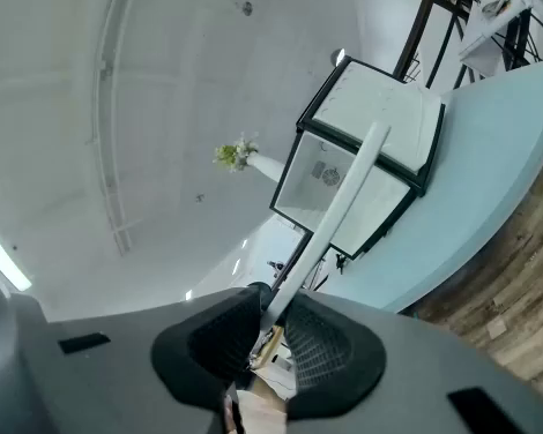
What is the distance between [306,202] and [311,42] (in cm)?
383.7

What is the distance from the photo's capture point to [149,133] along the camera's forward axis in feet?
6.440

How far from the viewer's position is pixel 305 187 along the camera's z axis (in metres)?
0.874

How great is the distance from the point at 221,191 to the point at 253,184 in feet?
2.948

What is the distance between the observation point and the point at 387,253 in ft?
1.670

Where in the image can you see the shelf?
(377, 208)

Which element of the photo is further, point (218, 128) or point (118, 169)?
point (218, 128)

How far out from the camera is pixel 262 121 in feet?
10.889

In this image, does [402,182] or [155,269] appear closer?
[402,182]

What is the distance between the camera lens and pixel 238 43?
6.407 feet

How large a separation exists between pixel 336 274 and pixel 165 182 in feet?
9.290

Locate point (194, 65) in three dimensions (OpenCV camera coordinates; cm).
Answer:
(-110.1, -211.0, 182.2)

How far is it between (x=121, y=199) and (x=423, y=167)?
3013 millimetres

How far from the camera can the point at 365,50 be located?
2.528 m

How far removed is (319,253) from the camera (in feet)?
0.292

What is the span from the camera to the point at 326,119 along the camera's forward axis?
1.601 ft

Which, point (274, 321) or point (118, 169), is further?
point (118, 169)

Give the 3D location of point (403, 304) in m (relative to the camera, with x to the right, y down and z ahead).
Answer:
(0.293, 0.202, 0.319)
